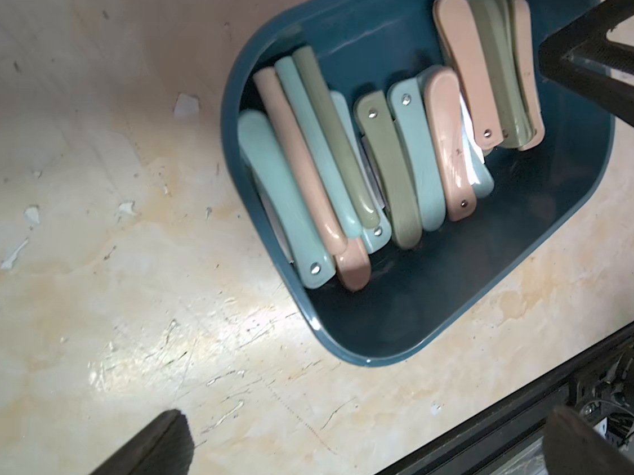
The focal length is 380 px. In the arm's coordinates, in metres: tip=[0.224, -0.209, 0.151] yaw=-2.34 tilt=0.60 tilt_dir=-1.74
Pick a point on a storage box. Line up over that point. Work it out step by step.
Storage box: pixel (508, 234)
Spot straight below the gripper: (241, 287)
Offset right in the image ~ 0.163 m
Offset up in the image ~ 0.021 m
Image right, in the arm's axes = (cos(yaw), sin(yaw)) = (cos(-2.34), sin(-2.34)) = (-0.696, -0.718)
Image up, in the arm's axes = (-sin(yaw), cos(yaw)) = (0.718, -0.696)
Move = offset right * image right + offset up * image up = 0.163 * (-0.696, -0.718) + 0.021 * (0.718, -0.696) = (-0.098, -0.132) m
New position = tip + move = (0.224, -0.209) + (-0.098, -0.132) = (0.126, -0.341) m
Distance to move = sqrt((-0.098)**2 + (-0.132)**2) = 0.164 m
Lined up before moving (within 0.02 m)? 0.164 >= 0.02, so no
